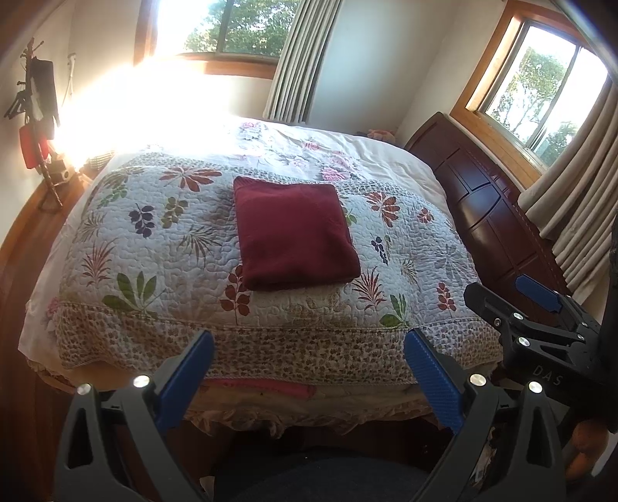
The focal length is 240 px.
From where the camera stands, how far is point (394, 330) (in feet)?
1.729

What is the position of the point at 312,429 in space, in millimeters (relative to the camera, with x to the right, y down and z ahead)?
(16, 815, 946)

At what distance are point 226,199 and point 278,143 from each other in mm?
837

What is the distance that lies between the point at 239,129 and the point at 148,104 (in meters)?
1.338

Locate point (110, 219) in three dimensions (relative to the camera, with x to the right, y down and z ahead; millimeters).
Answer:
(-452, -97, 390)

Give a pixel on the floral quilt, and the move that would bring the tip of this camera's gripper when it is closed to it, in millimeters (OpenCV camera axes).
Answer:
(154, 247), offset (-327, -67, 294)

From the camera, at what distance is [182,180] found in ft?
1.740

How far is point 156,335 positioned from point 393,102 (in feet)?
8.226

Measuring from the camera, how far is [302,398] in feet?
1.791

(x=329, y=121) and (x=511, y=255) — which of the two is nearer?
(x=511, y=255)

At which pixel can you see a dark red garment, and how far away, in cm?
(293, 235), 46.3 cm

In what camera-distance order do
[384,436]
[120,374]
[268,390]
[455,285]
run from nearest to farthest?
[120,374], [268,390], [455,285], [384,436]

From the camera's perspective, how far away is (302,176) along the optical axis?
1.072 metres

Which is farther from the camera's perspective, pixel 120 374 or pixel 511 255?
pixel 511 255

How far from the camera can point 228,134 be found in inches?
46.52

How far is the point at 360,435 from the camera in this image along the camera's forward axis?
102.1 centimetres

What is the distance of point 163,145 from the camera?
1011 mm

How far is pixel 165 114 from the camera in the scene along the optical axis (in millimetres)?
1263

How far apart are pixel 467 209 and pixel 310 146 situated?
99.7 cm

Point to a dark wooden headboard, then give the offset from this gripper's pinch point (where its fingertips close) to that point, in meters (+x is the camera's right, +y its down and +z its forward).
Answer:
(483, 209), offset (0.973, -0.335, 0.911)
